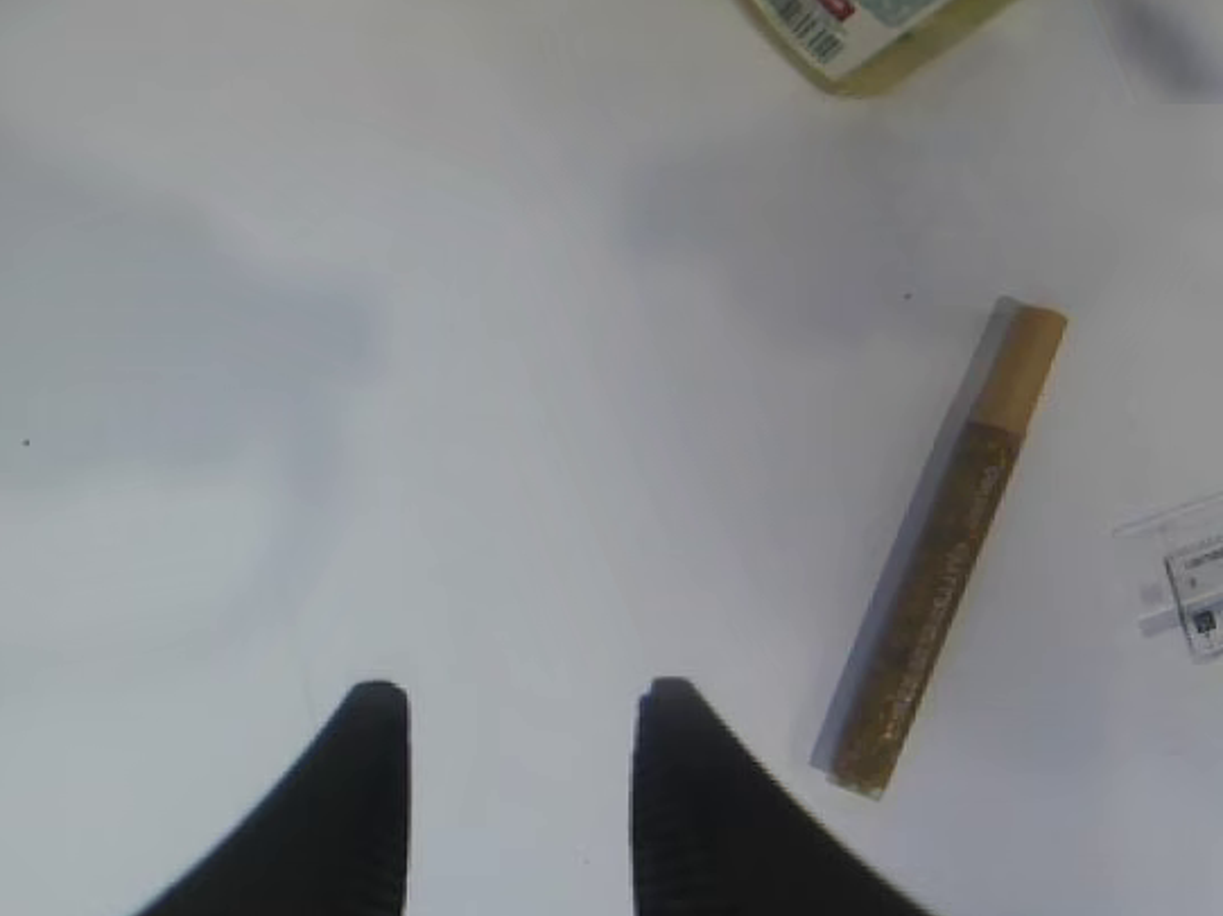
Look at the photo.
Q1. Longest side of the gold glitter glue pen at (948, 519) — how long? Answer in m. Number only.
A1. 0.129

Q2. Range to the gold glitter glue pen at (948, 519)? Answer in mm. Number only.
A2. 280

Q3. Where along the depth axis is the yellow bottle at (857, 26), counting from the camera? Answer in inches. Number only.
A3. 9.7

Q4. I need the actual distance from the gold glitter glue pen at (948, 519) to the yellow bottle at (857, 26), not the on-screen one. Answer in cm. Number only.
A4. 12.0

